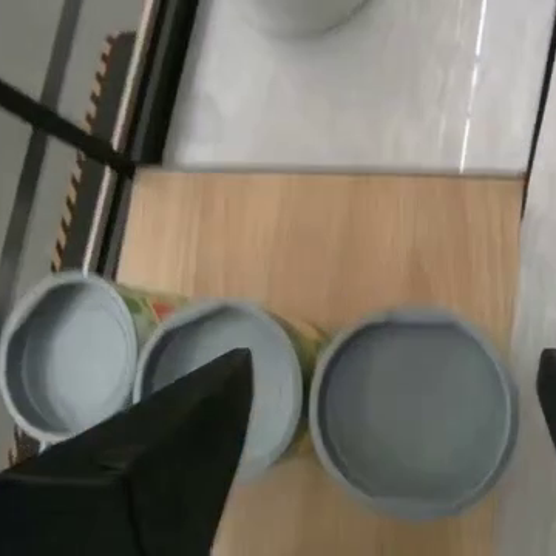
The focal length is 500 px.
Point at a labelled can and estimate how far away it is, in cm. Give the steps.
Location: (81, 322)
Edges: (28, 433), (111, 283)
Span in the image = √((111 - 28)² + (433 - 283)²) = 171 px
True span ≈ 6.3 cm
Depth = focal length · true span / span in the image = 500 · 6.3 / 171 = 18.4 cm
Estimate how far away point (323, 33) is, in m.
0.294
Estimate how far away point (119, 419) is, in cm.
7.1
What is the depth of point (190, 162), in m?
0.304
